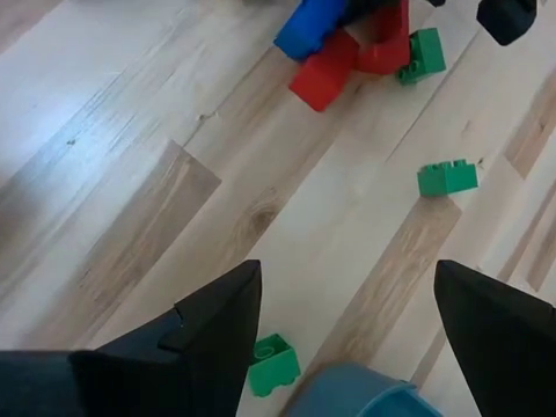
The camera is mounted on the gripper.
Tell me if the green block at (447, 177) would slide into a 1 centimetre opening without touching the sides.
no
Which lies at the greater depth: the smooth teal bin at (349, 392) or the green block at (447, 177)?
the green block
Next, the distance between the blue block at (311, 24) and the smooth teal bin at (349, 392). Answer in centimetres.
roughly 22.6 centimetres
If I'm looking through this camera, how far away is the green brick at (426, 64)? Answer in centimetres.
roughly 27.3 centimetres
